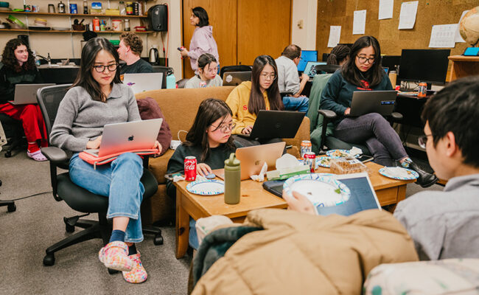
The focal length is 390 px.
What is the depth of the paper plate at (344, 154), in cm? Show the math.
Opposite edges: (326, 153), (362, 153)
Physical size ≈ 22.8 cm
Size in the image = 362 − 326 = 36 px
Depth = focal length × physical size ÷ size in the image = 390 × 22.8 ÷ 36 = 247.0 cm
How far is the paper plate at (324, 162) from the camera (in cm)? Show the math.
Opposite edges: (315, 158), (331, 158)
Physical size ≈ 9.4 cm
Size in the image = 331 − 315 = 16 px
Depth = focal length × physical size ÷ size in the image = 390 × 9.4 ÷ 16 = 229.1 cm
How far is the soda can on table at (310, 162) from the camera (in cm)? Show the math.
Opposite edges: (311, 151), (311, 172)
Physical size ≈ 11.5 cm
Size in the image = 172 − 151 = 21 px
Depth = focal length × physical size ÷ size in the image = 390 × 11.5 ÷ 21 = 213.6 cm
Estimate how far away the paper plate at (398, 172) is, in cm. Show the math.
Opposite edges: (378, 170), (419, 176)
Physical size ≈ 22.7 cm
Size in the image = √((419 − 378)² + (176 − 170)²) = 41 px
Depth = focal length × physical size ÷ size in the image = 390 × 22.7 ÷ 41 = 215.9 cm
